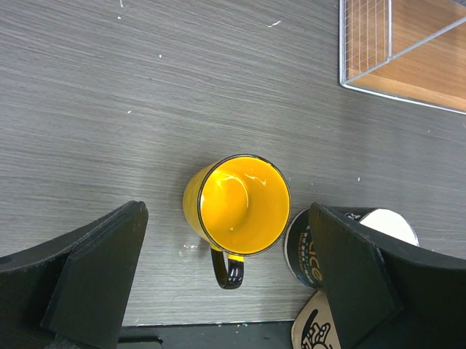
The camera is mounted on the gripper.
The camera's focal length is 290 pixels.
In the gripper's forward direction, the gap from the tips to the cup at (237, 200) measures 106 millimetres.
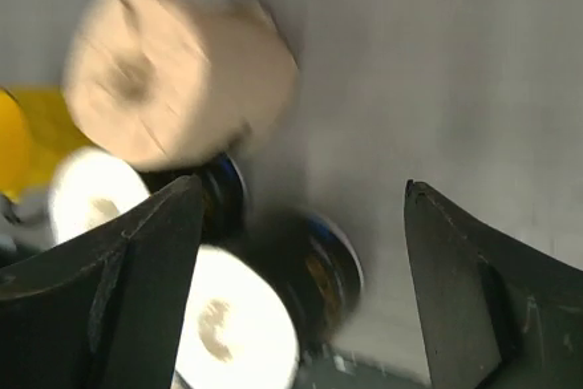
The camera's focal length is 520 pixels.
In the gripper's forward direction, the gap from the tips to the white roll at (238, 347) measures 12 millimetres.
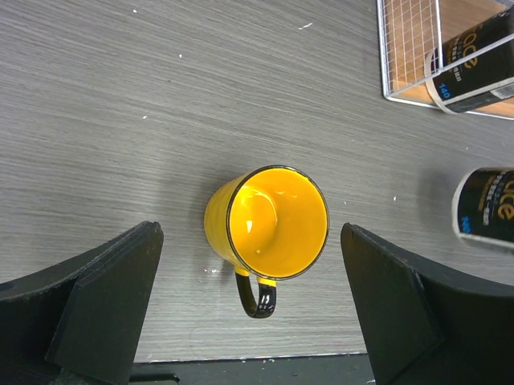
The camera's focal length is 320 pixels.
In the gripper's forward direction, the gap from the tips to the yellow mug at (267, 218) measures 104 millimetres.
